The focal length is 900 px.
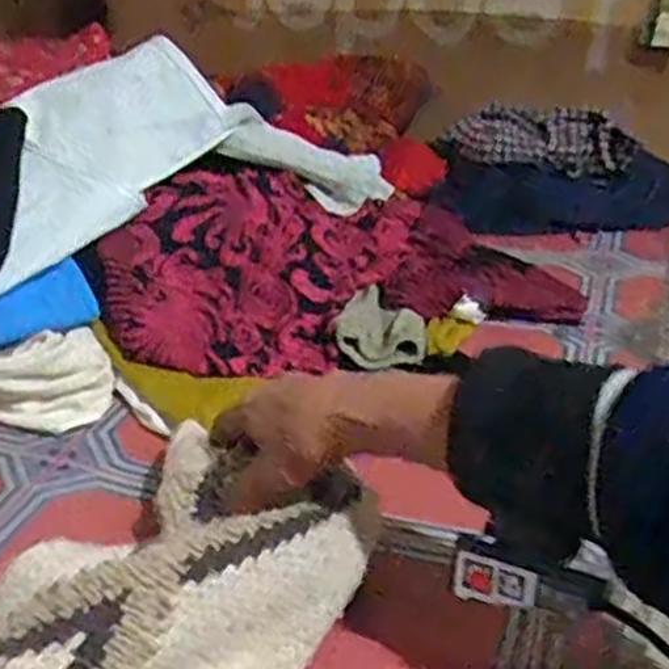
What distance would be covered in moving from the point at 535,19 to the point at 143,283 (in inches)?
28.00

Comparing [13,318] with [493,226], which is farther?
[493,226]

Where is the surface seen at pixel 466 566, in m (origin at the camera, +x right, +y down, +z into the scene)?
(0.062, 0.109, 0.421)

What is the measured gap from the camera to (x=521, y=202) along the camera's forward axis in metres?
1.171

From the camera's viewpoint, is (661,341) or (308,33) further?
(308,33)

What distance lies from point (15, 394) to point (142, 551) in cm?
28.5

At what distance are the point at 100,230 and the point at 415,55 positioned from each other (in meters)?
0.680

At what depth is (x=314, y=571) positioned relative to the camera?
0.445 m

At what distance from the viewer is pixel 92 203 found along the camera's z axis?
74.2 cm

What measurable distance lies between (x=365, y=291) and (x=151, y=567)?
17.40 inches

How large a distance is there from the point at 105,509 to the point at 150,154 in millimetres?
350

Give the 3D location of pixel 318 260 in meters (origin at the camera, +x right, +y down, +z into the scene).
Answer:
(-0.015, -0.064, 0.780)

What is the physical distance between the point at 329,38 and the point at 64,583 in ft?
3.271

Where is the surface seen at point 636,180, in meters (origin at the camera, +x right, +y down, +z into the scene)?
(0.361, -0.184, 1.105)

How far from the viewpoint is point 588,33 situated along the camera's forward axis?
1182 millimetres

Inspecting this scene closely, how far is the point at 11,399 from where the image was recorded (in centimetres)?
64.9

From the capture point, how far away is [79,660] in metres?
0.381

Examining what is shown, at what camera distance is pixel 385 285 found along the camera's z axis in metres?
0.822

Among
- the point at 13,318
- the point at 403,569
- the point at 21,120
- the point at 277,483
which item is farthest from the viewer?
the point at 21,120

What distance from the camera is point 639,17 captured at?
1088 mm

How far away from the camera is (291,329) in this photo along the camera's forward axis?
737 millimetres

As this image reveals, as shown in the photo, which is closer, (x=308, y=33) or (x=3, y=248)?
(x=3, y=248)

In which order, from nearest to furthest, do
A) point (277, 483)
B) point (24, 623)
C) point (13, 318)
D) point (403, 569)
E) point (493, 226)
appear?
point (24, 623), point (277, 483), point (403, 569), point (13, 318), point (493, 226)
